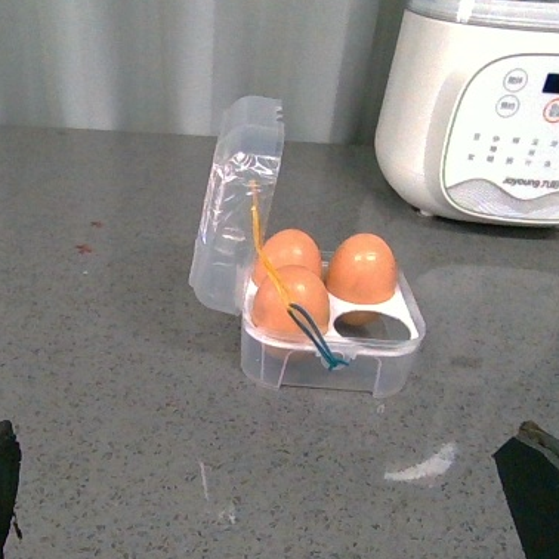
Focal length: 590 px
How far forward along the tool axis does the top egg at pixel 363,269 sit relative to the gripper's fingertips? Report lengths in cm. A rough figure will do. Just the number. 23
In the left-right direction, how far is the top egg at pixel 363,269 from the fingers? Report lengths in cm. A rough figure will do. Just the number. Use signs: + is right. +8
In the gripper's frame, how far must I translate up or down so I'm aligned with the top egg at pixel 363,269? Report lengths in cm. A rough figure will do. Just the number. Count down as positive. +7
